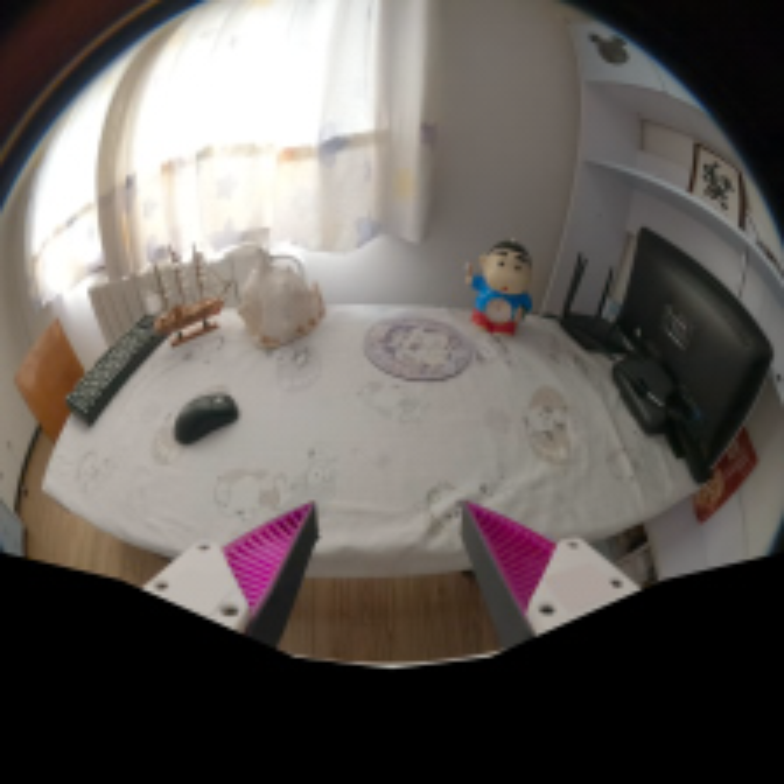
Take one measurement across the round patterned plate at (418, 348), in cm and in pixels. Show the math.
Physical span ≈ 24.1 cm
Opposite edges: (365, 350), (477, 350)
Span in pixels = 477 - 365 = 112 px
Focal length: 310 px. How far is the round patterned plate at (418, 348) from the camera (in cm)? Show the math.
Depth = focal length * physical span / span in pixels = 310 * 24.1 / 112 = 66.7 cm
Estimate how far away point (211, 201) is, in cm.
61.9
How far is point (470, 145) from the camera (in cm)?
61.5
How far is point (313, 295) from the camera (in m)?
0.651
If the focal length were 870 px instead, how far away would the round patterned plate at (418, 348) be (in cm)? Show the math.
Depth = focal length * physical span / span in pixels = 870 * 24.1 / 112 = 187.2 cm
